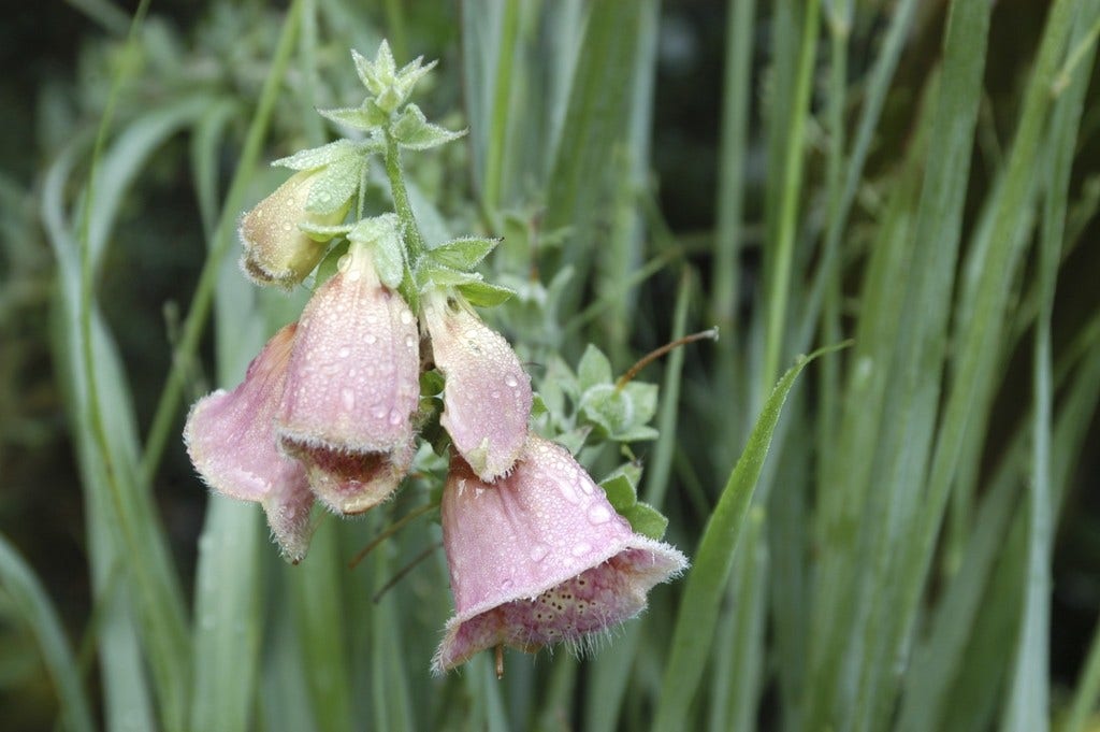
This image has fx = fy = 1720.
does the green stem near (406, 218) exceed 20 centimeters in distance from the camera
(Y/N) Y
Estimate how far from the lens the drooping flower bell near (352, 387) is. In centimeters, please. 26.0 centimeters
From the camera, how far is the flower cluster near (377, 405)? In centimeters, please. 26.0 centimeters
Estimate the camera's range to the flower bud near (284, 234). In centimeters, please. 27.7 centimeters
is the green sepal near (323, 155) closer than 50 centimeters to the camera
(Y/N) Y
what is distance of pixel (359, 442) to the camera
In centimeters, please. 25.7 centimeters
